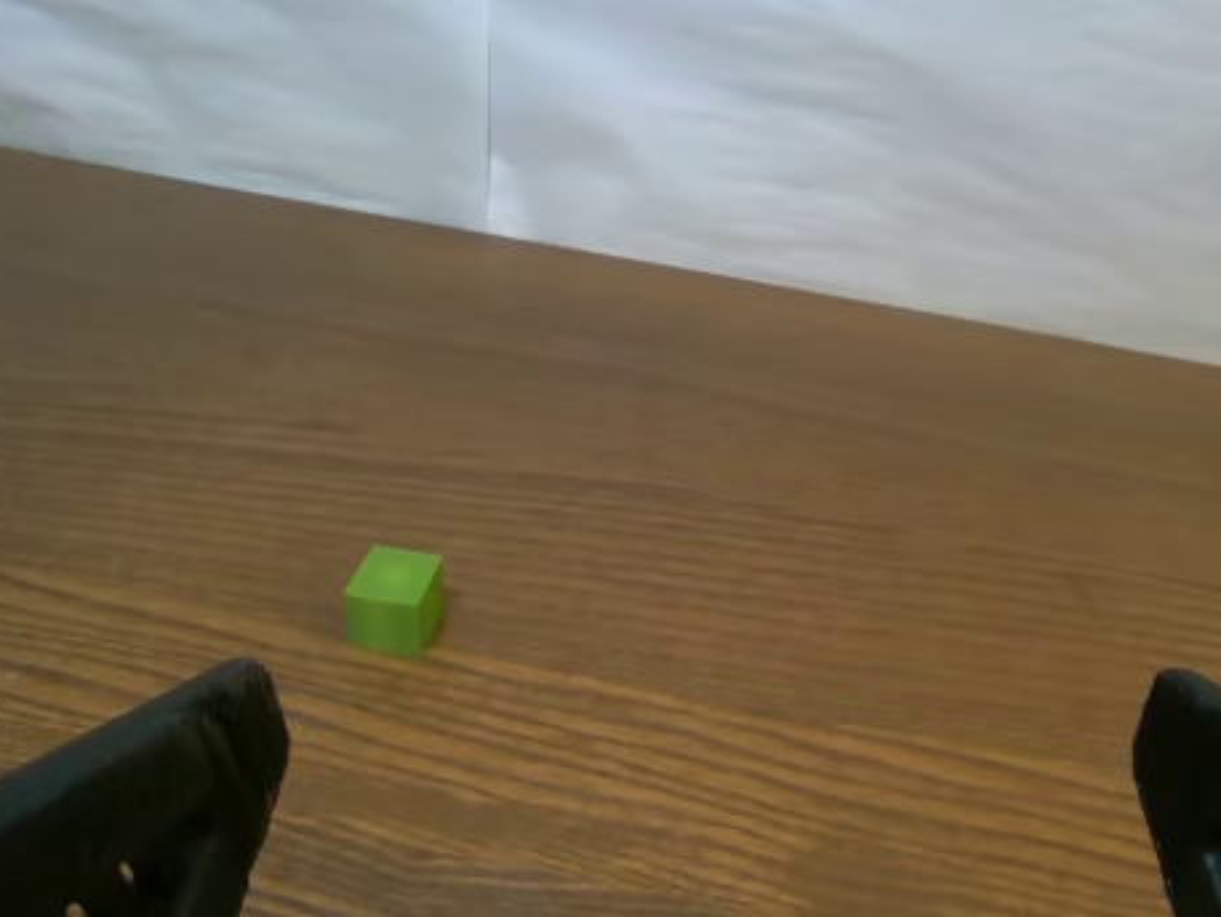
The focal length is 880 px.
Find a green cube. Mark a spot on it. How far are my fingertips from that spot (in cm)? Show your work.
Where the fingertips would meet: at (708, 715), depth ≈ 9.9 cm
Green cube: at (398, 579), depth ≈ 31.2 cm
Ahead = object depth - fingertip depth = 31.2 - 9.9 = 21.3 cm
Right of the fingertips ≈ -11.0 cm
Down from the fingertips ≈ 1.7 cm
Total distance = √(ahead² + right² + down²) = √(21.3² + (-11.0)² + 1.7²) = 24.0 cm
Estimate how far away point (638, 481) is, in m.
0.419
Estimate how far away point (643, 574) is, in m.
0.364
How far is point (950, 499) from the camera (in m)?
0.442
